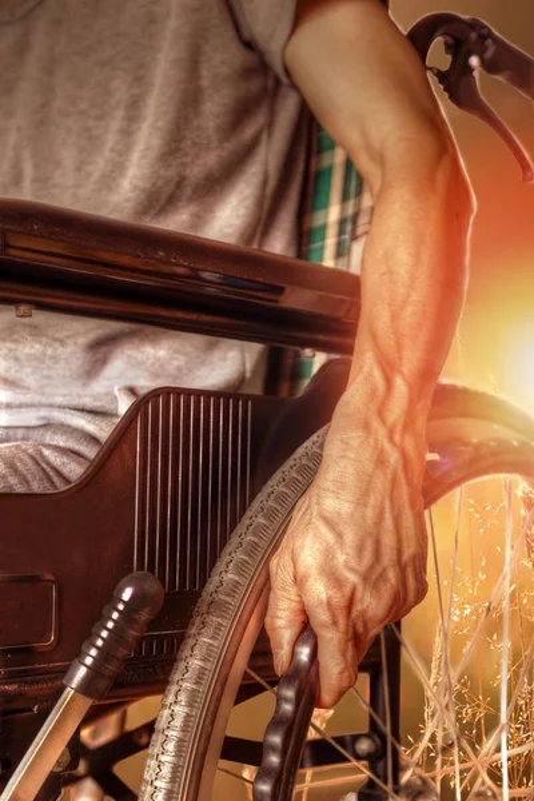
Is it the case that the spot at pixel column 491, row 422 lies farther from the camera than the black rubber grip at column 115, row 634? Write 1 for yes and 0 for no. 1
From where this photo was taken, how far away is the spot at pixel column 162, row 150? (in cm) It's roughly 113.6 cm from the lens.
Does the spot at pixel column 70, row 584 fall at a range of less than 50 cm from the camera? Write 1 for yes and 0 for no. 0
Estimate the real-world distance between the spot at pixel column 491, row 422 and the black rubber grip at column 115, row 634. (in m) ~0.352 m
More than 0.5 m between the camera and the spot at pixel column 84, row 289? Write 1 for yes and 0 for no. 1
